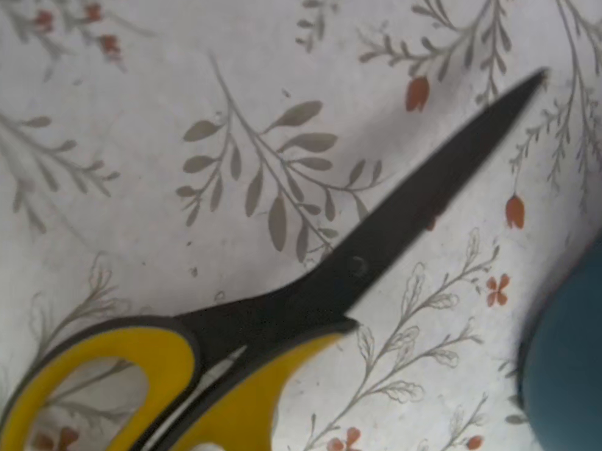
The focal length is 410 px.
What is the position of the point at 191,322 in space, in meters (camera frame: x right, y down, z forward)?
(-0.029, 0.024, 0.103)

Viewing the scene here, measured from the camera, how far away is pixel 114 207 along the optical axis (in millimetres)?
96

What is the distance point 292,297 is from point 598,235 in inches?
5.27

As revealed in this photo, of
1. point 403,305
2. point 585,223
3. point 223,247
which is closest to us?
point 223,247

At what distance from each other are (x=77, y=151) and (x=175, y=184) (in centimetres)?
2.3

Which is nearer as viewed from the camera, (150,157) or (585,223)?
(150,157)

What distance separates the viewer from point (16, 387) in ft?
0.29

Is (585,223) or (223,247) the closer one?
(223,247)

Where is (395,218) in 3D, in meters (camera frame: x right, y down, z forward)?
(0.028, -0.001, 0.127)

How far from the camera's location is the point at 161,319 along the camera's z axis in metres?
0.10

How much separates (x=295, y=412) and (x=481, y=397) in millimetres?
77

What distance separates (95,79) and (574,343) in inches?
6.52

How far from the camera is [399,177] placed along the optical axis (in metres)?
0.13

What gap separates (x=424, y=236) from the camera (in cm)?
13.6

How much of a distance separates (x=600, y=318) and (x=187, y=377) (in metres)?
0.14

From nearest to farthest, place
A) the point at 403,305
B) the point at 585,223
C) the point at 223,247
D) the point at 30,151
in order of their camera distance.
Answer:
the point at 30,151, the point at 223,247, the point at 403,305, the point at 585,223

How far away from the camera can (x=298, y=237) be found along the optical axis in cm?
11.7

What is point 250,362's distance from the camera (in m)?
0.10

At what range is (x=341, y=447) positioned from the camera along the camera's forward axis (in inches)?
5.08

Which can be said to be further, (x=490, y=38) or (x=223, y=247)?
(x=490, y=38)

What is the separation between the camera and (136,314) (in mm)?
100

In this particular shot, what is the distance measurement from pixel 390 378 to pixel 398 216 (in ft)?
0.17

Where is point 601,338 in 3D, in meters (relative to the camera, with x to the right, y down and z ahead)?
(0.098, 0.036, 0.140)
